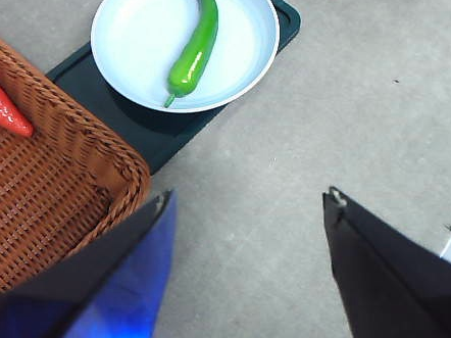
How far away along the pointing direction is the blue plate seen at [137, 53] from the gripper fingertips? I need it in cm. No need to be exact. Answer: About 38 centimeters.
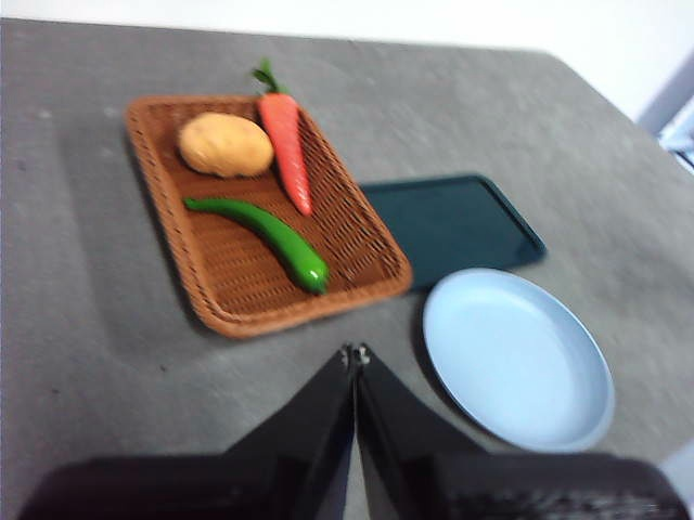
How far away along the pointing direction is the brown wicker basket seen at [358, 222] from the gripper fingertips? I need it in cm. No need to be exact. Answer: About 35 centimeters.
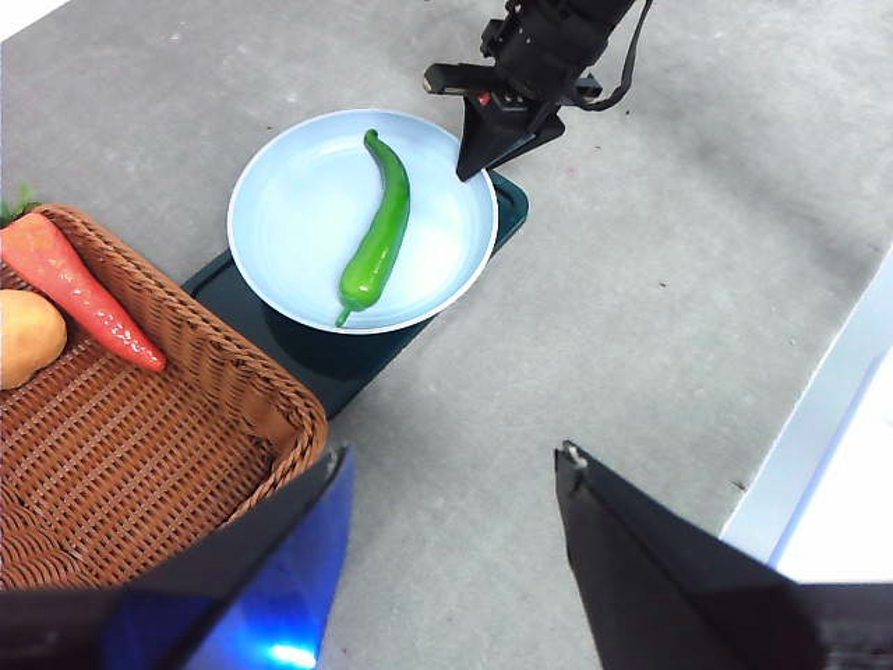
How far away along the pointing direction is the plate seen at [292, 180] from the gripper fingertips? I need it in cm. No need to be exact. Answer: About 39 centimeters.
